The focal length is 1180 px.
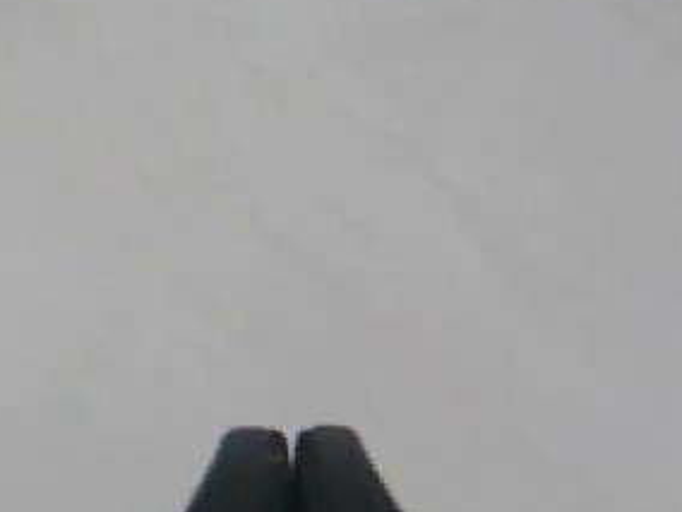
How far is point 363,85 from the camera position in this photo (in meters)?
0.267

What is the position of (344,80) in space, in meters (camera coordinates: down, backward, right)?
(-0.040, -0.267, 0.001)

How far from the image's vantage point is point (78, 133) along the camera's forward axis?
265 millimetres

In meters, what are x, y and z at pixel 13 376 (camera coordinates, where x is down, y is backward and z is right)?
(0.028, -0.271, -0.075)

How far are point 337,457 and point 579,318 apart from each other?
0.582ft

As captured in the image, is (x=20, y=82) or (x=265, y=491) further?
(x=20, y=82)

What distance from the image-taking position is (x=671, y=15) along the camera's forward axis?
0.882 feet

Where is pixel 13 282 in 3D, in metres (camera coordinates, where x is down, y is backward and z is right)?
(0.006, -0.268, -0.075)

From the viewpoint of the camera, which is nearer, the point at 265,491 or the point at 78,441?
the point at 265,491

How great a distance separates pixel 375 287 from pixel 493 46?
6.1cm

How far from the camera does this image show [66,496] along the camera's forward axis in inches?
10.85

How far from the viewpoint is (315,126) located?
10.54 inches

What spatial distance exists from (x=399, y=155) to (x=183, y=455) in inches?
3.37

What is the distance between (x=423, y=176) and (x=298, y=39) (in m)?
0.042

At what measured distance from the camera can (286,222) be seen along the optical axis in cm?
27.0

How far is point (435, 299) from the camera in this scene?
10.82 inches

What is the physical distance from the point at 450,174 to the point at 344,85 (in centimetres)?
3.2

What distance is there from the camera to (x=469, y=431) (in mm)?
280

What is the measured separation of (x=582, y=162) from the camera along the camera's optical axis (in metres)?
0.272

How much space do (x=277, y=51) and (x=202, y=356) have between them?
72 millimetres
